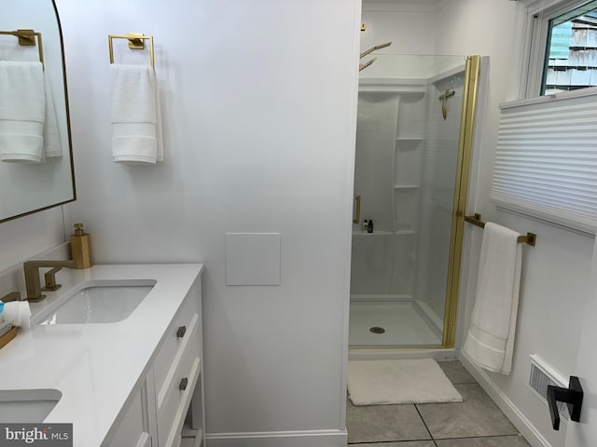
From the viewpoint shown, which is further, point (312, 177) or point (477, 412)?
point (477, 412)

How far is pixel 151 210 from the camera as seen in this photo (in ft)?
5.61

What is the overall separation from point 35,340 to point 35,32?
39.8 inches

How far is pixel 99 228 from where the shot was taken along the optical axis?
1.70 meters

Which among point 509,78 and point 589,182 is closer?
point 589,182

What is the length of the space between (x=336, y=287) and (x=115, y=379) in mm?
1128

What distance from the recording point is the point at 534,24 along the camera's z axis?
6.75ft

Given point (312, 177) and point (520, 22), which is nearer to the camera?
point (312, 177)

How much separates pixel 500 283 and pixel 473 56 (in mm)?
1444

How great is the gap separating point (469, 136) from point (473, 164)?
18 centimetres

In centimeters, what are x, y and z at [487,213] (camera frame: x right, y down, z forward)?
(116, -6, 242)

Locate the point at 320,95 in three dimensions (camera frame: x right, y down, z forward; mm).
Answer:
(93, -544, 1662)

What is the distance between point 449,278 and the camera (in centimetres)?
280

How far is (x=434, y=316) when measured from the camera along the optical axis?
3.06 metres

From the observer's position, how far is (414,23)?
3.24 meters

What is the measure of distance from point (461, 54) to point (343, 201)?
1781 mm

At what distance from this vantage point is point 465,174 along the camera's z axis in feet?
8.54

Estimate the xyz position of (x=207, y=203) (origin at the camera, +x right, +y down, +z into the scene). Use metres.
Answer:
(-0.40, -0.09, 1.72)

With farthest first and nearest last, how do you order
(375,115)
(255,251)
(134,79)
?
(375,115)
(255,251)
(134,79)

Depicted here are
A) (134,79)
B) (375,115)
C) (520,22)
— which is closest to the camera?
(134,79)

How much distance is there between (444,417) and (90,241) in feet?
6.73

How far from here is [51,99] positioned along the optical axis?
141 centimetres

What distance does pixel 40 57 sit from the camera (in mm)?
1345
